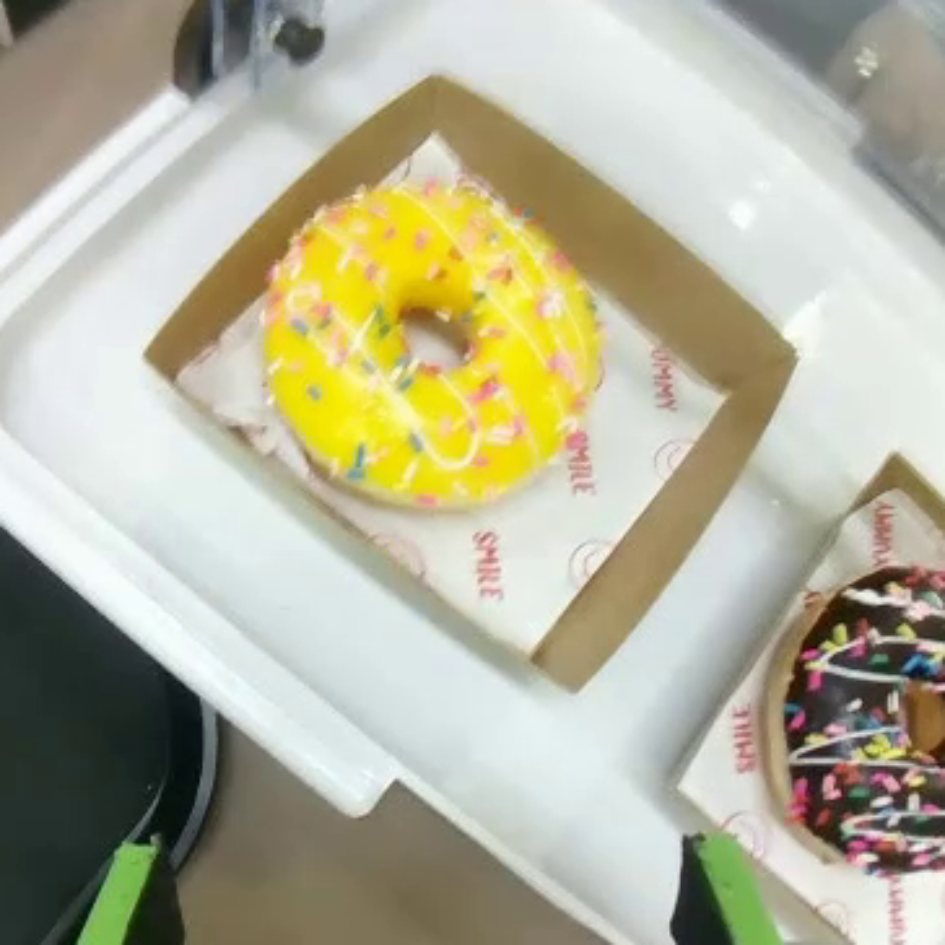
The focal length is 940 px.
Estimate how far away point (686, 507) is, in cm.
25.8
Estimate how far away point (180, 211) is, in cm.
26.7
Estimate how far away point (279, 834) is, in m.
0.250
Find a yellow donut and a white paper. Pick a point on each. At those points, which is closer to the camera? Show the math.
Yellow donut: at (408, 432), depth ≈ 23.4 cm
White paper: at (507, 562), depth ≈ 26.4 cm
Depths: 23.4 < 26.4
Closer: yellow donut
